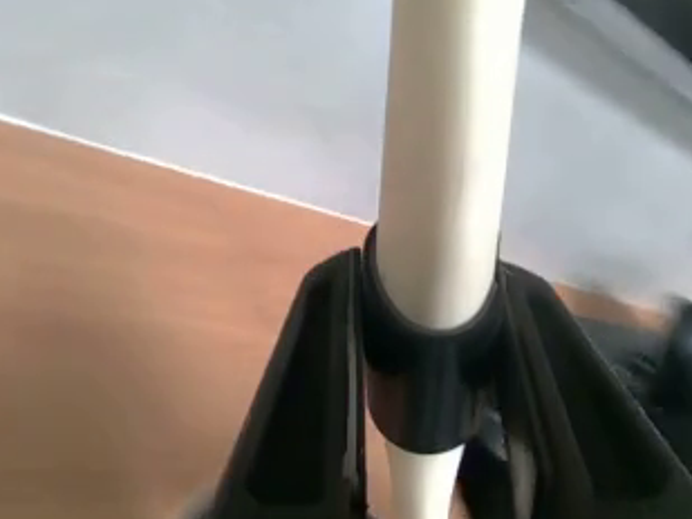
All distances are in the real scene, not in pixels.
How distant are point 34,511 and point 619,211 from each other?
2.958 ft

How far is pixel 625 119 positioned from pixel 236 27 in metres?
0.51

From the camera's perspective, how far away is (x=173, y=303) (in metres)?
0.64

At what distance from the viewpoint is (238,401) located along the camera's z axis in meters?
0.62

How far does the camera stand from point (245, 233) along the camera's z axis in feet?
2.54

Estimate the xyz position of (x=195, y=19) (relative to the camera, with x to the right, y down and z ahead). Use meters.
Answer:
(-0.133, -0.213, 0.673)

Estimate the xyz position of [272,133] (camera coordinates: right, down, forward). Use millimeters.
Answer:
(-79, -136, 808)

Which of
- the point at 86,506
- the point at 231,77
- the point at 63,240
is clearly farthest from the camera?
the point at 231,77

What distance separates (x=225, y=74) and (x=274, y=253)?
0.19 m

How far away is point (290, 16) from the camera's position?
70.2 centimetres

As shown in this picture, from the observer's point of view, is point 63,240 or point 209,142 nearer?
point 63,240

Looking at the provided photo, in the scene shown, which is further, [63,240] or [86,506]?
[63,240]

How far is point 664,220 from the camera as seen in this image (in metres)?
1.13

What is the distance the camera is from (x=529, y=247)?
1.11 meters

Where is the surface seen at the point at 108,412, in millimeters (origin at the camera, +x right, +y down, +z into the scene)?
(-171, 111, 527)

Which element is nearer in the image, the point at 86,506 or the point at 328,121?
the point at 86,506

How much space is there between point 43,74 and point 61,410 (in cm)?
32.4

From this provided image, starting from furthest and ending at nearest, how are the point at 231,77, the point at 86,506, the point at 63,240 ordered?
1. the point at 231,77
2. the point at 63,240
3. the point at 86,506

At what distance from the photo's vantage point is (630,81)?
868 mm

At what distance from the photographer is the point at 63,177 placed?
2.132ft

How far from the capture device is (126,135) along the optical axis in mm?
733

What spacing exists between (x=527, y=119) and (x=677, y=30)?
215 mm

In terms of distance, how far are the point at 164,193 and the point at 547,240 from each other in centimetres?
62.2
